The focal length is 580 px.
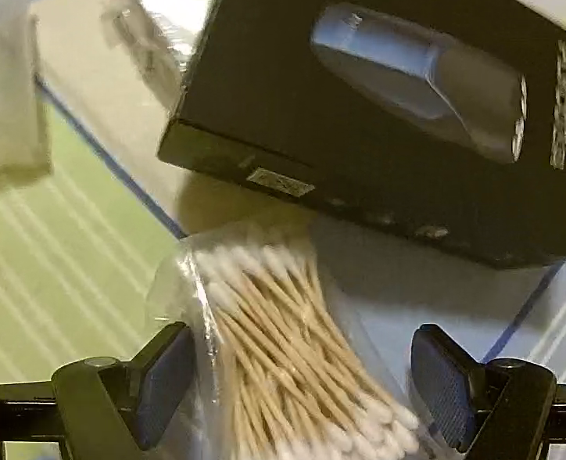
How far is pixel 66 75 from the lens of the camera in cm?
20.4

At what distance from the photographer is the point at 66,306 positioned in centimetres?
16.5

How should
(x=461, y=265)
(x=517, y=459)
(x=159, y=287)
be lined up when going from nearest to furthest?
1. (x=517, y=459)
2. (x=159, y=287)
3. (x=461, y=265)

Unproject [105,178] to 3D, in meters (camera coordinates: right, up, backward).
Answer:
(-0.059, 0.016, -0.187)

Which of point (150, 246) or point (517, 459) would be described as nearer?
point (517, 459)

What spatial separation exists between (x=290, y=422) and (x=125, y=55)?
15.5cm

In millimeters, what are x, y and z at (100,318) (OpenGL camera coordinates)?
(-54, -26, -165)

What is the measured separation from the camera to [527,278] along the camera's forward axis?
0.663 feet

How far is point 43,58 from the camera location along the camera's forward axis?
20.6 centimetres

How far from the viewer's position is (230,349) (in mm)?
128

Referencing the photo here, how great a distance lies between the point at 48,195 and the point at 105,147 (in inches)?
1.06

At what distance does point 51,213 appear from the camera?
0.583 feet

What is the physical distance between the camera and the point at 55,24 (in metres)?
0.21

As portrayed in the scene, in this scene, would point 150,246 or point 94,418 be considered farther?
point 150,246

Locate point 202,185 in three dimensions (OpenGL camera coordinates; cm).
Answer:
(-2.7, 1.5, -19.4)

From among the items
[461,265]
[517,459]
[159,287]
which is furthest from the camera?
[461,265]

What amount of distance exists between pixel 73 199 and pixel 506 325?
0.15 metres

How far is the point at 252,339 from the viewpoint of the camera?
0.13m

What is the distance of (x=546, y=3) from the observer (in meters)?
0.30

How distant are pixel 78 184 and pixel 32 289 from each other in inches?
1.56

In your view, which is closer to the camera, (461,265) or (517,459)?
(517,459)

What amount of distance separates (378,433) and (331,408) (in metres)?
0.01

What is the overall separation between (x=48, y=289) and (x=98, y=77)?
86 mm
